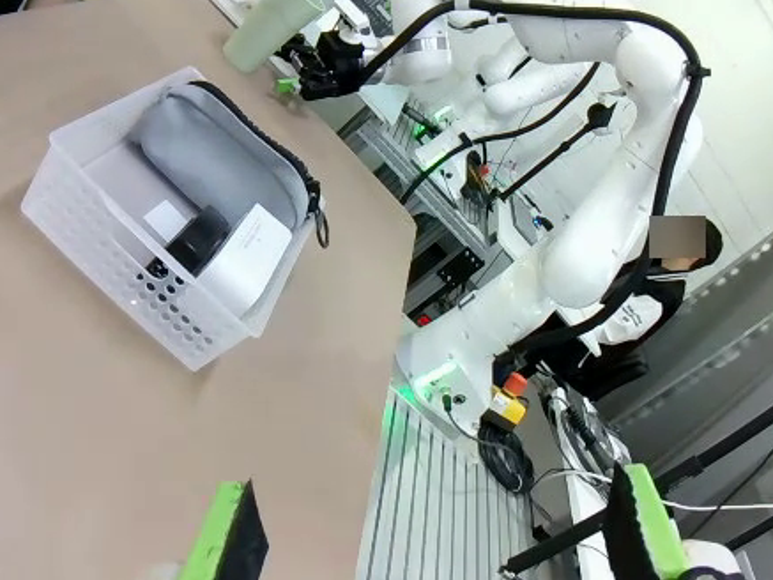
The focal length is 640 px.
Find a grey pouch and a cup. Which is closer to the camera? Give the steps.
Grey pouch: pixel (195, 133), depth ≈ 60.0 cm
Cup: pixel (289, 7), depth ≈ 88.9 cm
Compare the depths: 60.0 < 88.9
Closer: grey pouch
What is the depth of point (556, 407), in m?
1.29
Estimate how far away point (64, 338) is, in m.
0.41
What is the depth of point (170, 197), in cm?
60.7
